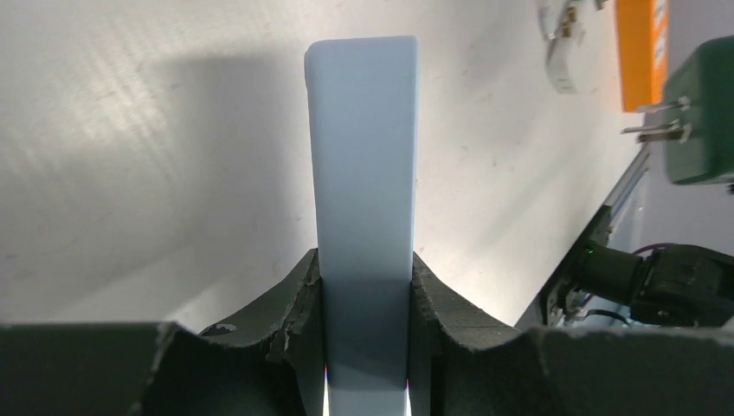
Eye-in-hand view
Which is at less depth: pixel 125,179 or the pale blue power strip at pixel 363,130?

pale blue power strip at pixel 363,130

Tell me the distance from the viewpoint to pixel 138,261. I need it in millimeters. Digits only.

124

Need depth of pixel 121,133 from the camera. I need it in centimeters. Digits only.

11

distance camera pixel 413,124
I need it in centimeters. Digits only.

9

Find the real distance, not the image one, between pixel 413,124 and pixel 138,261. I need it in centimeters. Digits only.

10

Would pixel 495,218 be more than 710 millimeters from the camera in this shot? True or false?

false

